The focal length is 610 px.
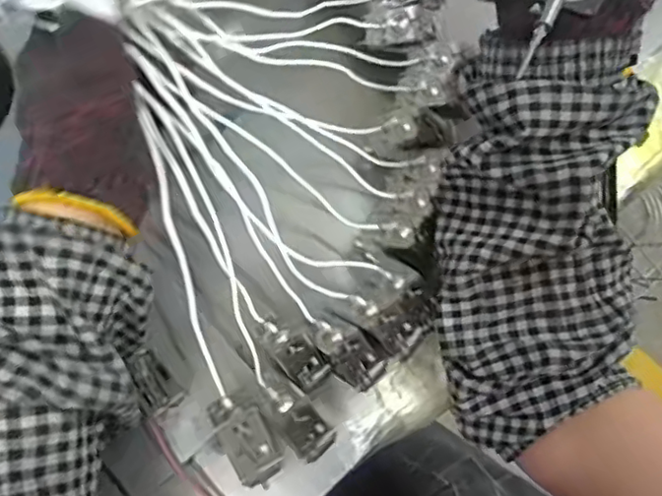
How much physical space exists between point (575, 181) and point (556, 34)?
7.7 cm

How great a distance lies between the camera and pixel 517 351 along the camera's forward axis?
334 mm

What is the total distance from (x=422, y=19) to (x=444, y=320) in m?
0.214

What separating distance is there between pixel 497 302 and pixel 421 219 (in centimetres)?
7.0

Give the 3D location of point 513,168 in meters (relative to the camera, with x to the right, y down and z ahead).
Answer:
(0.096, -0.041, 0.319)

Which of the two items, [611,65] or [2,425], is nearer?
[2,425]

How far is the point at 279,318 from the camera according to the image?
39.8 centimetres

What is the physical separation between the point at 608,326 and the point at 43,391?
287 mm

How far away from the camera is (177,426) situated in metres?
0.371

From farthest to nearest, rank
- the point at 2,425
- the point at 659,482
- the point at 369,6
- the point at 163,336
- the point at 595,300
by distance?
the point at 369,6 > the point at 163,336 > the point at 595,300 > the point at 659,482 > the point at 2,425

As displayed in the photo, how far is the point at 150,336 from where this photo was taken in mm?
382

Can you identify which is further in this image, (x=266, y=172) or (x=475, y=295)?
(x=266, y=172)

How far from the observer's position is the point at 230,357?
0.383 meters

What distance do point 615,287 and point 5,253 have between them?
1.034ft

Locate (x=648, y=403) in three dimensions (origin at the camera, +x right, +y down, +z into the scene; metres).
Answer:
(0.168, 0.082, 0.322)

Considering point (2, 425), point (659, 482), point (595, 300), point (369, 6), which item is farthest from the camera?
point (369, 6)

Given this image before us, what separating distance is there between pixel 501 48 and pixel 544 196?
8.4 cm

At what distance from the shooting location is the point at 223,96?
1.208 ft

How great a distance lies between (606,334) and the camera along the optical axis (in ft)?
1.102

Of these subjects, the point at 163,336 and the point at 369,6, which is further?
the point at 369,6

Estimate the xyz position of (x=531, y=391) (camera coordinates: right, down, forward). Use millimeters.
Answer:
(112, 80, 340)

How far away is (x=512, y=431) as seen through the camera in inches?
13.69

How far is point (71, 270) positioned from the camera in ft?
0.873
